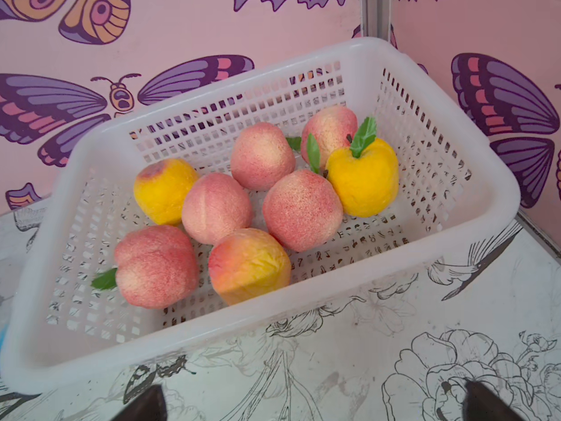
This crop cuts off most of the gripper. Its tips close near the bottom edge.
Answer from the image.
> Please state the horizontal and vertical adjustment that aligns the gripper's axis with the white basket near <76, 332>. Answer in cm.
18.0 left and 7.9 down
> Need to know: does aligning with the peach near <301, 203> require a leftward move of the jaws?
Yes
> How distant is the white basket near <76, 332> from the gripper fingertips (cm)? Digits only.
22.4
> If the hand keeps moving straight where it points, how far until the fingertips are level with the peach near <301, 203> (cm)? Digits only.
17.5
